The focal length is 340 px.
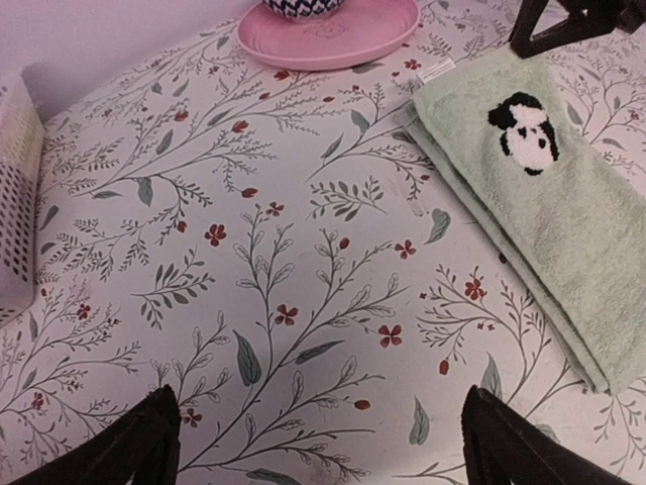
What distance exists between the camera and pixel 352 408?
0.561 ft

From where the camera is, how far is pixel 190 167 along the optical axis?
0.270m

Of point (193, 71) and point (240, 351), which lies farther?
point (193, 71)

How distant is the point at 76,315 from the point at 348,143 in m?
0.256

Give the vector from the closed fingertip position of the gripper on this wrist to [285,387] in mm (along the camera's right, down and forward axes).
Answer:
(-20, 33, 88)

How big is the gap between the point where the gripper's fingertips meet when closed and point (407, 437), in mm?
97

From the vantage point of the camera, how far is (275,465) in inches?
6.34

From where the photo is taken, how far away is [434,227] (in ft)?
0.698

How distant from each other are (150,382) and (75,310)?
9.9 cm

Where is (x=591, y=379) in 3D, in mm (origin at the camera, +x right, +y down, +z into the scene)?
(157, 82, 144)

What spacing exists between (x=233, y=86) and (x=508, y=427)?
342 mm

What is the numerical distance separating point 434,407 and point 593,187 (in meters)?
0.185

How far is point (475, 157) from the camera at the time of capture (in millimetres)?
213

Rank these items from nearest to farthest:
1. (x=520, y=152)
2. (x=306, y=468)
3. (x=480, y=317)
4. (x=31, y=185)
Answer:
1. (x=306, y=468)
2. (x=480, y=317)
3. (x=520, y=152)
4. (x=31, y=185)

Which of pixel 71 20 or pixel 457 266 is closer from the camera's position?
pixel 457 266

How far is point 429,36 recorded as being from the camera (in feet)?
1.027

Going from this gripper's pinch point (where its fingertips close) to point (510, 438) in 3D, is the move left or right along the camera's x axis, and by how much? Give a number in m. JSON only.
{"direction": "right", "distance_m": 0.045}

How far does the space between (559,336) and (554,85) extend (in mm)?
196

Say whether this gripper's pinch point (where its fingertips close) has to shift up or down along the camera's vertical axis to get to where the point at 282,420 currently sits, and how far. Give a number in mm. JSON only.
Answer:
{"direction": "down", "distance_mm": 50}

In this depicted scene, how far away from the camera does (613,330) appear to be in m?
0.146

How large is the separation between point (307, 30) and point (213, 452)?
396 millimetres

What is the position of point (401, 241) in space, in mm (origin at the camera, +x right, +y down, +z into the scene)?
(51, 3, 212)

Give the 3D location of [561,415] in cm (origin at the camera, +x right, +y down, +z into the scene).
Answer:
(13.9, 10.3, 14.6)

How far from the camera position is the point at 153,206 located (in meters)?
0.257

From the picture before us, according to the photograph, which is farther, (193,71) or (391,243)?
(193,71)

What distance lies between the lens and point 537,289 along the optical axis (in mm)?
178

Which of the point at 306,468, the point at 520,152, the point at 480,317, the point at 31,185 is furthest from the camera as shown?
the point at 31,185
